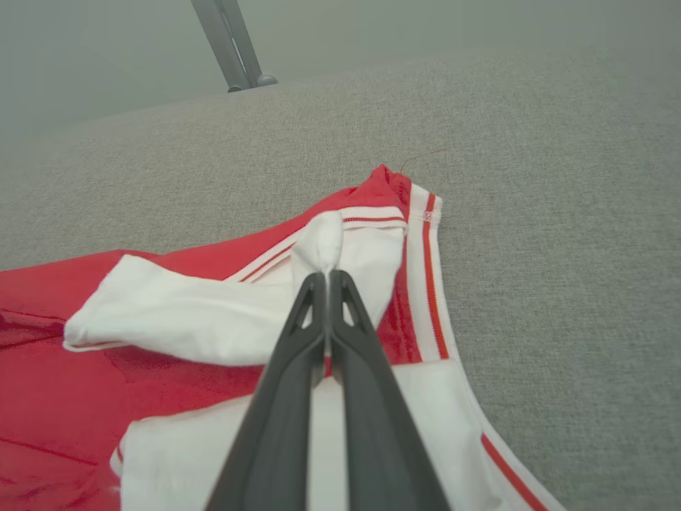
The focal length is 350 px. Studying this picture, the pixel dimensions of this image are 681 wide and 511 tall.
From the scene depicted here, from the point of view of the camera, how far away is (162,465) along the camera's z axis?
113mm

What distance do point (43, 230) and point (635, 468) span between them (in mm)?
374

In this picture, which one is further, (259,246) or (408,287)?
(259,246)

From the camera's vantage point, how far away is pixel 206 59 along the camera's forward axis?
625mm

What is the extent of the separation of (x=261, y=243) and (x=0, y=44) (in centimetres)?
82.0

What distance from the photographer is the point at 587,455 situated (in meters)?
0.131

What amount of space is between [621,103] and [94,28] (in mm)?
771

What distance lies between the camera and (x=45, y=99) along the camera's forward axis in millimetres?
676

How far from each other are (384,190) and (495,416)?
114mm

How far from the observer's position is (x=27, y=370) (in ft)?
0.582

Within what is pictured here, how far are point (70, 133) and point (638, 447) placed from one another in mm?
529

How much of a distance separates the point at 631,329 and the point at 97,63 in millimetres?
852

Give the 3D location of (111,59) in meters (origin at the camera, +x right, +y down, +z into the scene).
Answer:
(-0.431, -0.371, 0.617)

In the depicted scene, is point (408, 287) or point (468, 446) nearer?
point (468, 446)

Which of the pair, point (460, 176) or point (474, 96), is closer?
point (460, 176)

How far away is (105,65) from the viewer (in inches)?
24.60

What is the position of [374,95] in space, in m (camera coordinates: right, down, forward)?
(0.028, -0.135, 0.297)

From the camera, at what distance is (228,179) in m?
0.250

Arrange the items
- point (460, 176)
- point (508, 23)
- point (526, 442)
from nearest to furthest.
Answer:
point (526, 442) → point (460, 176) → point (508, 23)

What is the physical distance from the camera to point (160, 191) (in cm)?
25.5

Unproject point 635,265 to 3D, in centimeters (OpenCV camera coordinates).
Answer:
(13.9, 0.5, 17.1)

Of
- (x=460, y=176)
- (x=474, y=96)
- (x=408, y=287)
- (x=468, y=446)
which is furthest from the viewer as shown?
(x=474, y=96)

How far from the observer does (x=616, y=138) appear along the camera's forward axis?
22.4cm
